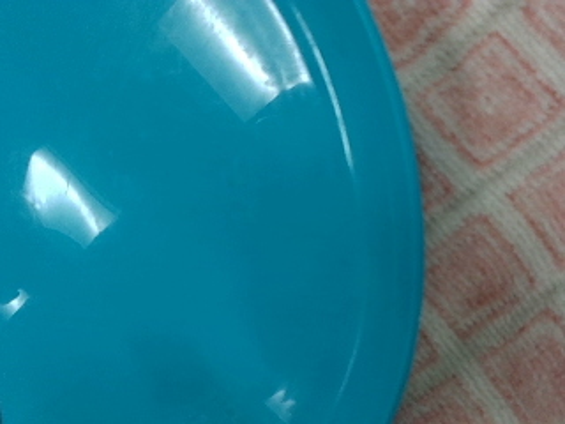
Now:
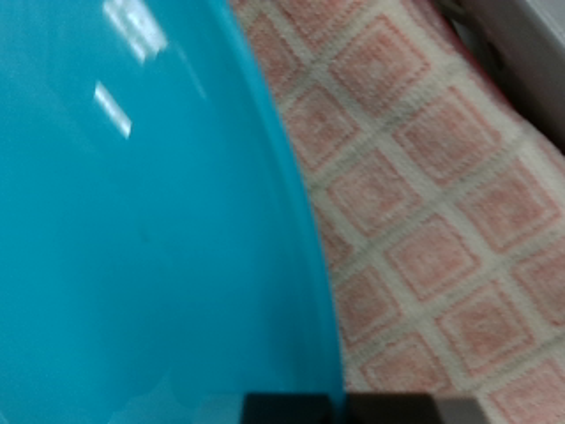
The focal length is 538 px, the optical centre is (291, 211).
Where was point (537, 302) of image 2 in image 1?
out of view
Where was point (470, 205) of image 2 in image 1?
out of view
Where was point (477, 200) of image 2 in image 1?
out of view
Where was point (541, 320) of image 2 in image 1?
out of view
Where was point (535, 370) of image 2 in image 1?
out of view
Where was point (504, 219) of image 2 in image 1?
out of view
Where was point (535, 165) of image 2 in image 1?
out of view
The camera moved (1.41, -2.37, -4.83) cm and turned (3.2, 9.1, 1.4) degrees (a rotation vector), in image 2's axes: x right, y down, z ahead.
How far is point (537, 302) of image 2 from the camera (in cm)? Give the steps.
In image 1: out of view, so can't triangulate
Depth ≈ 13.0 cm
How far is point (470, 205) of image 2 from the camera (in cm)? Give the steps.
In image 1: out of view, so can't triangulate
Depth ≈ 13.5 cm
